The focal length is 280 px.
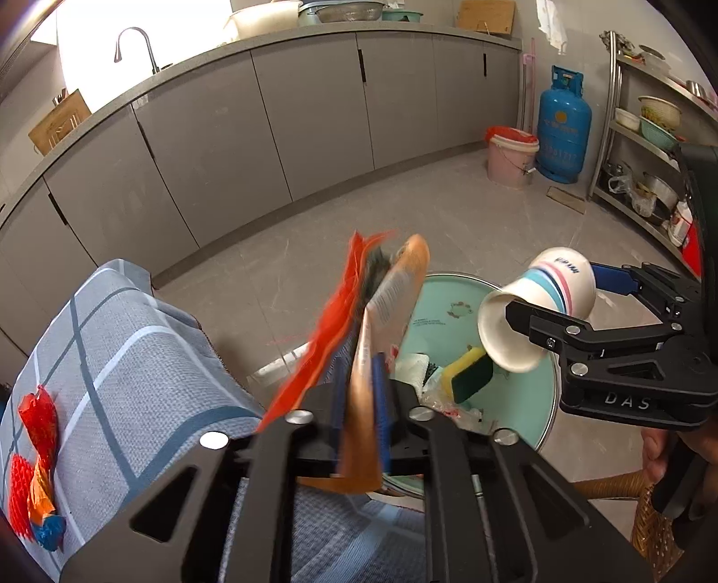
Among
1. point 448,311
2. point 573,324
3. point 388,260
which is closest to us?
point 573,324

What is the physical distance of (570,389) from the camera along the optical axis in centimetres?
7.3

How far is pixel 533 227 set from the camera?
0.93m

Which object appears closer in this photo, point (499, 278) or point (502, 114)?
point (499, 278)

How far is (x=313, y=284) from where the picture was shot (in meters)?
0.87

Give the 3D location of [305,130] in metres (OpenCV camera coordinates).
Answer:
(-0.189, -0.617, 0.902)

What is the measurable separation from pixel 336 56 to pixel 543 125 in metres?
1.11

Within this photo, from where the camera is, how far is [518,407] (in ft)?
0.83

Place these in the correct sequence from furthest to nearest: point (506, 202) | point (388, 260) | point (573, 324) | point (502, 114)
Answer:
point (502, 114) → point (506, 202) → point (388, 260) → point (573, 324)

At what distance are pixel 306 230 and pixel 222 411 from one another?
3.231 feet

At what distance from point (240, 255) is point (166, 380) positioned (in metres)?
0.96

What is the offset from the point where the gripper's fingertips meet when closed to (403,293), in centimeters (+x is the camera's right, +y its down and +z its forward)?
(2.8, -3.5, 3.0)

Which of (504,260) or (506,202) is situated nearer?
(504,260)

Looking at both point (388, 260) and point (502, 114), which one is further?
point (502, 114)

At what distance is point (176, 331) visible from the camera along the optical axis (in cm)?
20.9

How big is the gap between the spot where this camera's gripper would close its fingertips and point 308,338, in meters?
0.64

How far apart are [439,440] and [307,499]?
7.9cm

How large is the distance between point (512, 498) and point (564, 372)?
0.203ft

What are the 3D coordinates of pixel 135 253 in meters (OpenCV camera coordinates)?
(-0.850, -0.157, 0.809)

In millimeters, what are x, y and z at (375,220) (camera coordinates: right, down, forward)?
(75, -286, 1050)

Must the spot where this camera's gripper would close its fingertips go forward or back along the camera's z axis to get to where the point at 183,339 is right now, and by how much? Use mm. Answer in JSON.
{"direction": "forward", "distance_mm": 65}

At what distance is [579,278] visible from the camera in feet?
0.46

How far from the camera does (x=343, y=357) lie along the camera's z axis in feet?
0.39

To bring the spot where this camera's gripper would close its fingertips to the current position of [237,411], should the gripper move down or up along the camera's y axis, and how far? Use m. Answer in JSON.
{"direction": "down", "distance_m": 0.035}

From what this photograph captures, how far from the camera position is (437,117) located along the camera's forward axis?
113.2 centimetres

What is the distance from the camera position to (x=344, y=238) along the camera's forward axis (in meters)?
1.00

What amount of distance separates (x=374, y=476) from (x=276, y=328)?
738 millimetres
